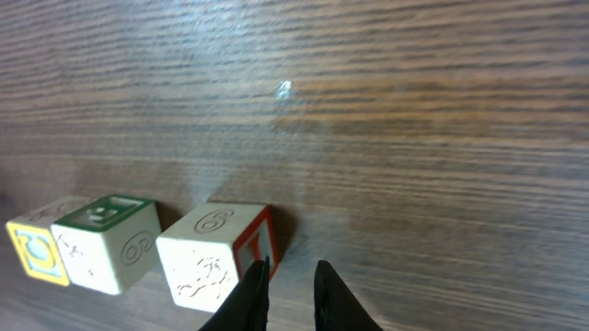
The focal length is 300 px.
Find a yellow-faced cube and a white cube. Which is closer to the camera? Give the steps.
Yellow-faced cube: pixel (28, 228), depth ≈ 12.8 cm
White cube: pixel (219, 238), depth ≈ 9.7 cm
Comparison: 9.7 < 12.8
Answer: white cube
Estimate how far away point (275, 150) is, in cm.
10.8
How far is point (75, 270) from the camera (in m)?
0.13
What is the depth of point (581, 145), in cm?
7.8
